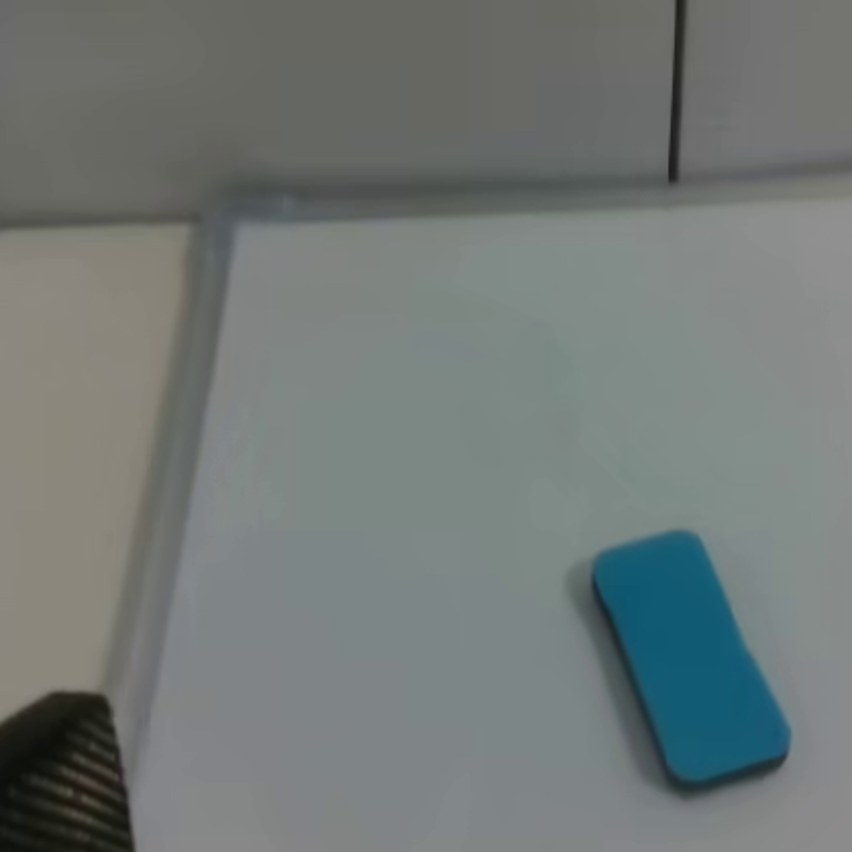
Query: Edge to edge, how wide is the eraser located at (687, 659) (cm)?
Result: 4.8 centimeters
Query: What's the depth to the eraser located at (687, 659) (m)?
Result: 0.487 meters
